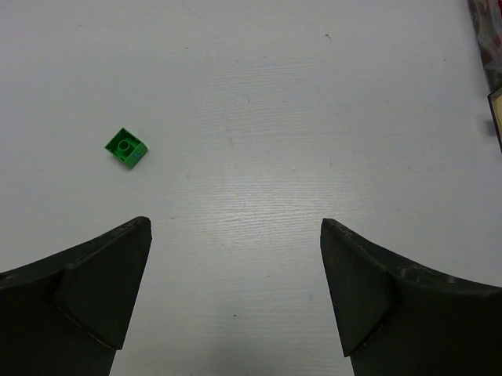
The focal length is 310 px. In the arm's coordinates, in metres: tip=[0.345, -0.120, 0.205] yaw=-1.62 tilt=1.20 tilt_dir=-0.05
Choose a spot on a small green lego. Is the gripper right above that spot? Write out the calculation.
Small green lego: pixel (126, 147)
Going straight down, the gripper lands at: (239, 260)
Error right in the image ≈ -0.133 m
Error up in the image ≈ 0.129 m
Image right, in the arm's axes = (cos(yaw), sin(yaw)) = (cos(-1.62), sin(-1.62)) = (-0.049, -0.999)
Image up, in the arm's axes = (-sin(yaw), cos(yaw)) = (0.999, -0.049)
Move = error right * image right + error up * image up = -0.133 * (-0.049, -0.999) + 0.129 * (0.999, -0.049) = (0.135, 0.127) m
Goal = tip + move = (0.345, -0.120) + (0.135, 0.127) = (0.480, 0.007) m
Distance to move = sqrt(0.135^2 + 0.127^2) = 0.185 m
Lined up (within 0.02 m)? 0.185 >= 0.02, so no
